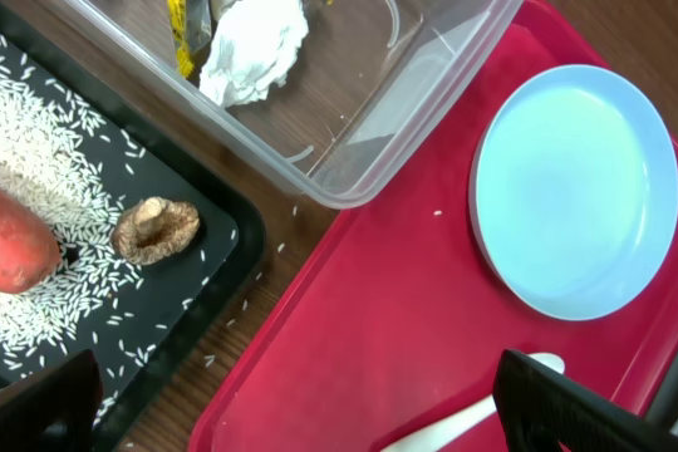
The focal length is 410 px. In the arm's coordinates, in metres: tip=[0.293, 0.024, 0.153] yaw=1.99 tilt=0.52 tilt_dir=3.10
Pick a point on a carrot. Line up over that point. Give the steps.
Carrot: at (0, 240)
Where the gripper would land: (235, 283)
Error right in the image ~ -0.111 m
Error up in the image ~ 0.026 m
Image right, in the arm's axes = (cos(yaw), sin(yaw)) = (cos(1.99), sin(1.99)) = (-0.407, 0.913)
Image up, in the arm's axes = (-sin(yaw), cos(yaw)) = (-0.913, -0.407)
Move = error right * image right + error up * image up = -0.111 * (-0.407, 0.913) + 0.026 * (-0.913, -0.407) = (0.021, -0.112) m
Target = tip + move = (0.293, 0.024) + (0.021, -0.112) = (0.314, -0.088) m
Length of the move = sqrt(0.021**2 + (-0.112)**2) = 0.114 m
Already lined up (within 0.02 m)? 0.114 >= 0.02, so no
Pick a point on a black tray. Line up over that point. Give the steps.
Black tray: at (181, 176)
Where the gripper would land: (235, 283)
Error right in the image ~ -0.032 m
Error up in the image ~ 0.063 m
Image right, in the arm's axes = (cos(yaw), sin(yaw)) = (cos(1.99), sin(1.99)) = (-0.407, 0.913)
Image up, in the arm's axes = (-sin(yaw), cos(yaw)) = (-0.913, -0.407)
Move = error right * image right + error up * image up = -0.032 * (-0.407, 0.913) + 0.063 * (-0.913, -0.407) = (-0.044, -0.055) m
Target = tip + move = (0.293, 0.024) + (-0.044, -0.055) = (0.249, -0.031) m
Length of the move = sqrt((-0.044)**2 + (-0.055)**2) = 0.070 m
Already lined up (within 0.02 m)? 0.070 >= 0.02, so no
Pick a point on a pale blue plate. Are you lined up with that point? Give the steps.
Pale blue plate: at (574, 183)
Where the gripper would land: (235, 283)
Error right in the image ~ 0.262 m
Error up in the image ~ 0.069 m
Image right, in the arm's axes = (cos(yaw), sin(yaw)) = (cos(1.99), sin(1.99)) = (-0.407, 0.913)
Image up, in the arm's axes = (-sin(yaw), cos(yaw)) = (-0.913, -0.407)
Move = error right * image right + error up * image up = 0.262 * (-0.407, 0.913) + 0.069 * (-0.913, -0.407) = (-0.170, 0.211) m
Target = tip + move = (0.293, 0.024) + (-0.170, 0.211) = (0.123, 0.235) m
Length of the move = sqrt((-0.170)**2 + 0.211**2) = 0.271 m
Lined up (within 0.02 m)? 0.271 >= 0.02, so no
